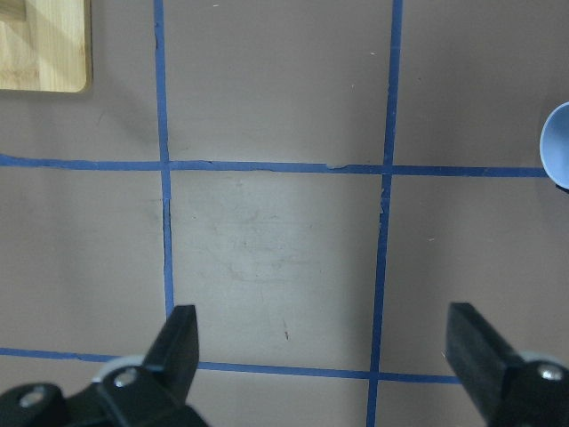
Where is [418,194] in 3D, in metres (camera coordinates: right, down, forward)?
(0.133, -0.019, 0.437)

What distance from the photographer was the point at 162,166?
45.3cm

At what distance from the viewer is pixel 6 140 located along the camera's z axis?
0.461 meters

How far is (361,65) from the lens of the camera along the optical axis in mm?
418

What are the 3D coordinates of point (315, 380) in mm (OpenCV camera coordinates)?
(27, 197, 486)

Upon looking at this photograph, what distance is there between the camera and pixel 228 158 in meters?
0.446

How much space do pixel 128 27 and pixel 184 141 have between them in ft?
0.422

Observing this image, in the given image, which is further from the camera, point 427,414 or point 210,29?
point 427,414

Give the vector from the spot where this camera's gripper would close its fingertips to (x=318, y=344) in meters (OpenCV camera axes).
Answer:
(0.019, 0.114, 0.319)

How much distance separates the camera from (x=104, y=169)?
45.9 cm

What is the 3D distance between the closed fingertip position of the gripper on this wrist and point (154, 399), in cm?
8.1

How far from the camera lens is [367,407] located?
0.488 m

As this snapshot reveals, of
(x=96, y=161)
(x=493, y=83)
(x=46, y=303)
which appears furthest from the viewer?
(x=46, y=303)

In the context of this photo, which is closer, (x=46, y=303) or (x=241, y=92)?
(x=241, y=92)

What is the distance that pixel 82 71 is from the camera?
0.433 m

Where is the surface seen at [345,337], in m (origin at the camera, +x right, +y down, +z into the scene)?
(0.061, 0.143, 0.473)

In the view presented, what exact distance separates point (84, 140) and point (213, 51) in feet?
0.570

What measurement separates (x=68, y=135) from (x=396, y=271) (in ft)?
1.275

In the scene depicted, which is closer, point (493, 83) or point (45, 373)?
point (493, 83)

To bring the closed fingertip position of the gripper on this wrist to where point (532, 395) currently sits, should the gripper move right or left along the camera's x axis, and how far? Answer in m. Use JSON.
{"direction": "right", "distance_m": 0.041}

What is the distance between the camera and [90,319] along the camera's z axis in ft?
1.623

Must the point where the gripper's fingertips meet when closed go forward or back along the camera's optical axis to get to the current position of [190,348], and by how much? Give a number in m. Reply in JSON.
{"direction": "back", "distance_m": 0.025}

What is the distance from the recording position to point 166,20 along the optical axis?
424 millimetres

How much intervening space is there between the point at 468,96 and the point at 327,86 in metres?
0.140

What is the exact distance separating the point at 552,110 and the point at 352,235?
0.767ft

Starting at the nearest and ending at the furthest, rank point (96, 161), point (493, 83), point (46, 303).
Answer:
point (493, 83), point (96, 161), point (46, 303)

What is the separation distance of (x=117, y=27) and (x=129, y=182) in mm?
162
